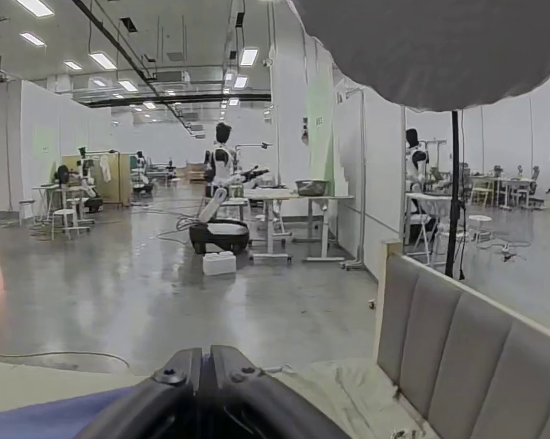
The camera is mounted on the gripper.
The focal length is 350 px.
Which lies at the greater depth: the surface at (278,15) or the surface at (151,176)?
(a) the surface at (151,176) (b) the surface at (278,15)
-> a
The surface at (198,137) vs the surface at (228,249): is the first one farther from the camera?
(a) No (b) Yes
-> b
Depth comparison between the surface at (208,287) and the surface at (184,85): which is farther?
(a) the surface at (184,85) (b) the surface at (208,287)
-> a
How much distance separates the camera from the surface at (71,34)?
(a) 1776 cm (b) 615 cm (c) 362 cm (d) 1045 cm
-> b
Q: distance between the surface at (278,15) and the surface at (71,34)?
(a) 827 cm (b) 467 cm
-> b
how far away is the surface at (228,249) from the surface at (184,85)
(a) 486 cm (b) 830 cm
-> a
